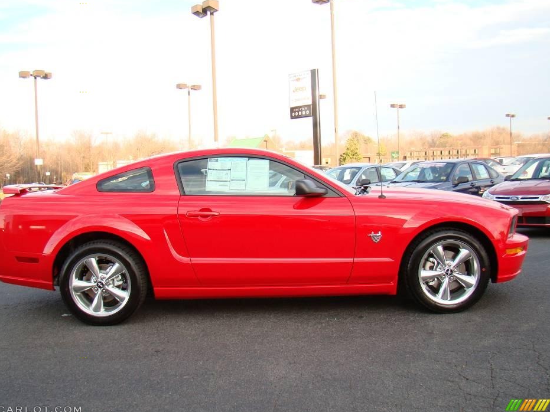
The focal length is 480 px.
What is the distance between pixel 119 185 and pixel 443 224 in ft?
9.61

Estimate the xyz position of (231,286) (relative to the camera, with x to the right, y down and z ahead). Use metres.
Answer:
(-0.38, 0.70, 4.14)

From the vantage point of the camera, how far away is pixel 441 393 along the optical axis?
9.32 feet

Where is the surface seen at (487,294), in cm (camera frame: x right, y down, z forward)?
(215, 90, 490)

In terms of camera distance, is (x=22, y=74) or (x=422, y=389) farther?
(x=22, y=74)

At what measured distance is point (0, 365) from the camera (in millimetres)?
3355

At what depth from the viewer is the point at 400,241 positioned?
417 centimetres

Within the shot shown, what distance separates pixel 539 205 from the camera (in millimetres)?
8207

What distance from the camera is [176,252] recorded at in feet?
13.4

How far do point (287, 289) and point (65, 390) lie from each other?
1.90 m

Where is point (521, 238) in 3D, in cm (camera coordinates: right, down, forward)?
(232, 30, 456)

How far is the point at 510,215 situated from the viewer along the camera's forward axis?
4.46m

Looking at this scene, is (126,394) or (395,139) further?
(395,139)

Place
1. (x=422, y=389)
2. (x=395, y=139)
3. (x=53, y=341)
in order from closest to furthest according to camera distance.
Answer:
(x=422, y=389) → (x=53, y=341) → (x=395, y=139)

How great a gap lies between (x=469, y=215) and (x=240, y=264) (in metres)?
2.06

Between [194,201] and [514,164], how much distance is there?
31113 millimetres

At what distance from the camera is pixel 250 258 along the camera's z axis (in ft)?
13.4

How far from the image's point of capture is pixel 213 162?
4331 millimetres

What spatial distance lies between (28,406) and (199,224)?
1.83 meters

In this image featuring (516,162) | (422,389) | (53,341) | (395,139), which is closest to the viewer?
(422,389)

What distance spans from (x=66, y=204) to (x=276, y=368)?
2.35 meters

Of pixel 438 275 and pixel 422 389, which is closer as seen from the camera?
pixel 422 389

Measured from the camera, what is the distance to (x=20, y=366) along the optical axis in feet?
10.9
